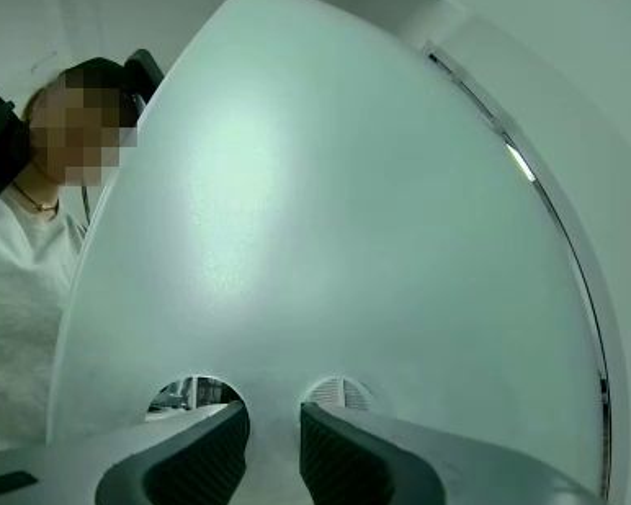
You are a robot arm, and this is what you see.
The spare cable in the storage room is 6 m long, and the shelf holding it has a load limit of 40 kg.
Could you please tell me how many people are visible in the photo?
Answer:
One person
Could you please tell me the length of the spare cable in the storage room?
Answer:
The spare cable is 6 m long.
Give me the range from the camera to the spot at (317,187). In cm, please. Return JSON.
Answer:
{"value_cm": 14.3}
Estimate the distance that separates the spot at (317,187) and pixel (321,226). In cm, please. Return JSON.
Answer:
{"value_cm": 2.5}
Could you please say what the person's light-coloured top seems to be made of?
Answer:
It seems to be made of fabric.
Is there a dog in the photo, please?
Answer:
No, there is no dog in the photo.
